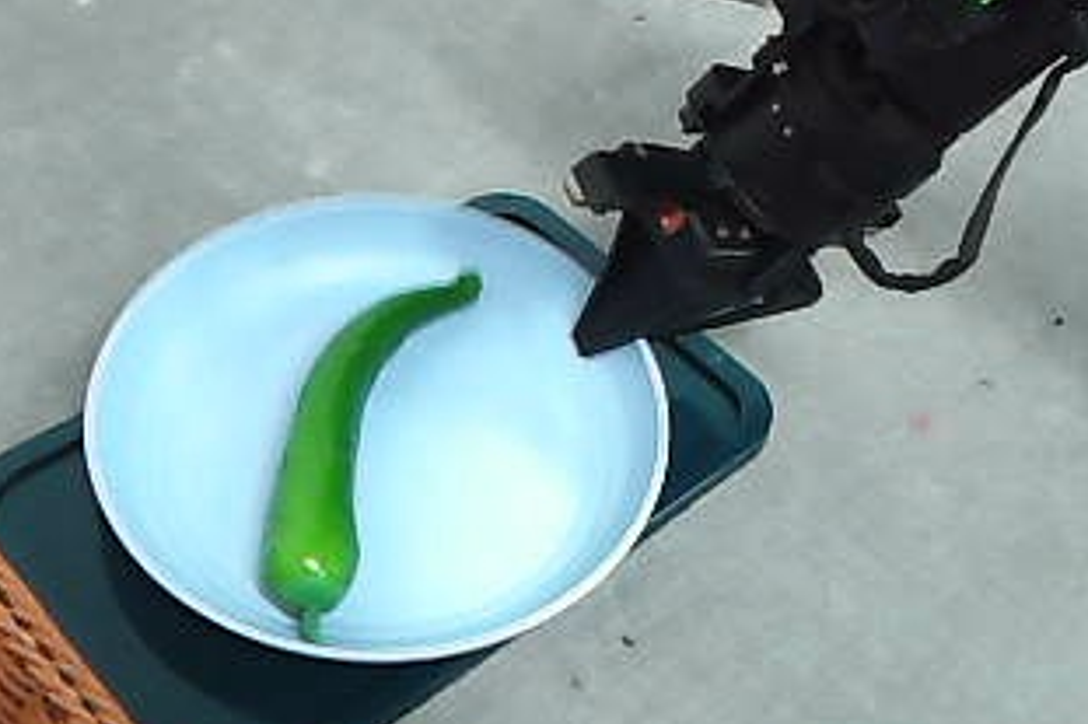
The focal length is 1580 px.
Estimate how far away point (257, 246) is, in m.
0.599
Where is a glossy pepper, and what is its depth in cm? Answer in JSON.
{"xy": [309, 568], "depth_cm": 50.6}
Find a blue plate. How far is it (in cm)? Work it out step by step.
Pixel: (509, 452)
Opposite edges: (85, 428), (666, 428)
Span in pixels = 666 - 85 = 581 px
True span ≈ 20.1 cm
Depth = focal length · true span / span in pixels = 1580 · 20.1 / 581 = 54.7 cm
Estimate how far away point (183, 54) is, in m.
0.698
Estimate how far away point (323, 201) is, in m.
0.605
